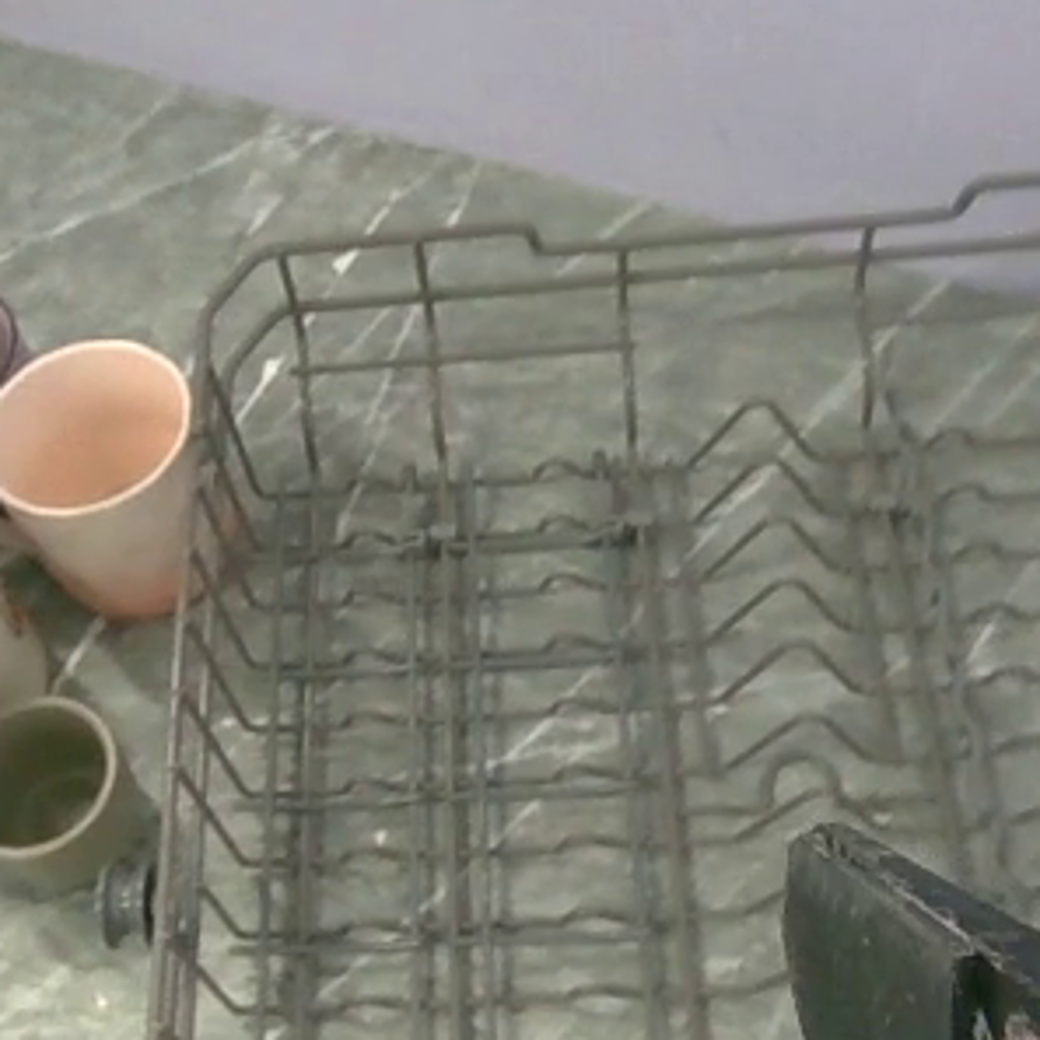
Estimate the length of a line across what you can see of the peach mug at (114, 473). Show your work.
True size: about 8.5 cm
Edges: (31, 544), (192, 409)
Size in pixels = sqrt((192 - 31)^2 + (544 - 409)^2) = 210 px
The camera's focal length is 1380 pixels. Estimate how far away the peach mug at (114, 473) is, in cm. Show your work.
Distance from the camera = focal length * true size / size in pixels = 1380 * 8.5 / 210 = 55.9 cm
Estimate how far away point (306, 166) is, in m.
0.730
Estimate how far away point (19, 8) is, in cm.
79.3
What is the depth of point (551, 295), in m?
0.663
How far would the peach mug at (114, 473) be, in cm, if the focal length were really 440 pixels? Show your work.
Distance from the camera = focal length * true size / size in pixels = 440 * 8.5 / 210 = 17.8 cm
